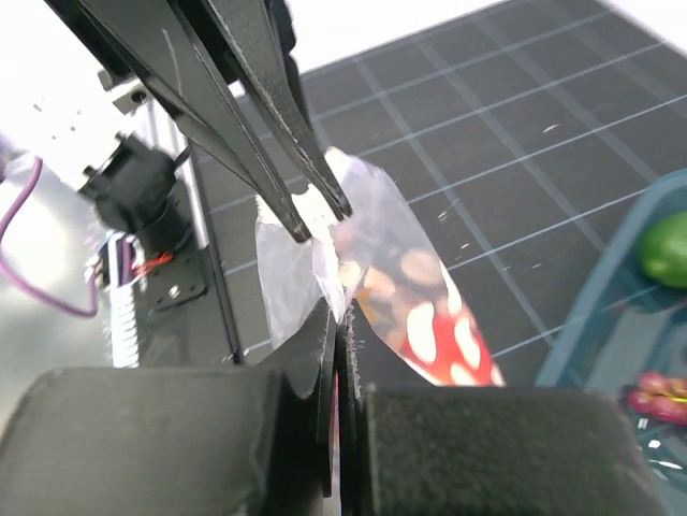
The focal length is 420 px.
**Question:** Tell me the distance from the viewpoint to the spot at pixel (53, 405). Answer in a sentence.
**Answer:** In this image, the depth of the spot at pixel (53, 405) is roughly 3.3 centimetres.

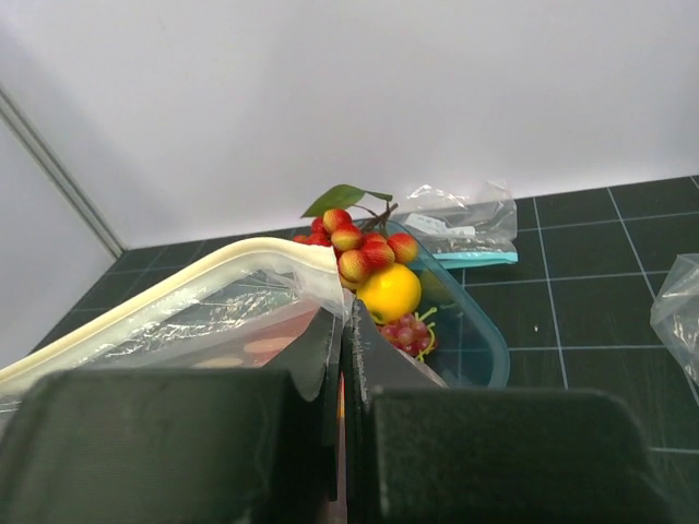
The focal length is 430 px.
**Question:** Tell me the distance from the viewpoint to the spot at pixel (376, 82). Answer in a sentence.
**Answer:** In this image, the depth of the spot at pixel (376, 82) is roughly 63.5 centimetres.

